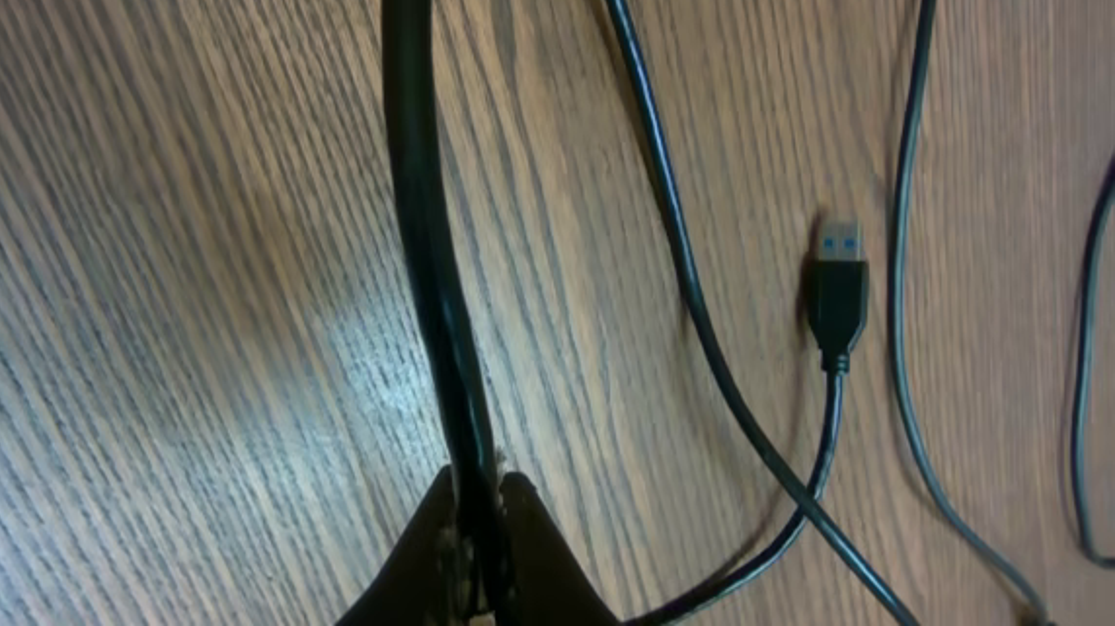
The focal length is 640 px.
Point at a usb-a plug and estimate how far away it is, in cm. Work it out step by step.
Position in the image: (841, 289)
Opposite edges: (838, 219), (838, 359)
Size in the image = 359 − 219 = 140 px
Actual size ≈ 4.7 cm
Distance = focal length × actual size ÷ size in the image = 640 × 4.7 ÷ 140 = 21.5 cm
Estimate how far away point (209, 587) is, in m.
0.147
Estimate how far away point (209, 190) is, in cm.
13.3
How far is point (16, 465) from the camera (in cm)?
12.7
